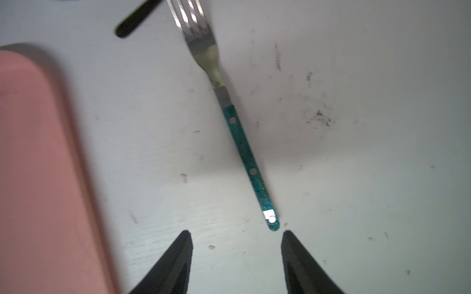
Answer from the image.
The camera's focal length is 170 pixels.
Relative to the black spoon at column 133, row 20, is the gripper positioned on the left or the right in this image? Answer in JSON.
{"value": "right"}
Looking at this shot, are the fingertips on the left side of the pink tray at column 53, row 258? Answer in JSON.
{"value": false}
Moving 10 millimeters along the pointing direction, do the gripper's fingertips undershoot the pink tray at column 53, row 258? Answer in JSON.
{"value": true}
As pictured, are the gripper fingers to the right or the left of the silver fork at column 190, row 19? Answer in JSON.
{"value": "right"}
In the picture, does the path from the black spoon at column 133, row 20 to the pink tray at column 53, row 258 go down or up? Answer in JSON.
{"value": "down"}
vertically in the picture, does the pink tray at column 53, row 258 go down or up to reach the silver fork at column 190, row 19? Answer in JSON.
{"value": "up"}
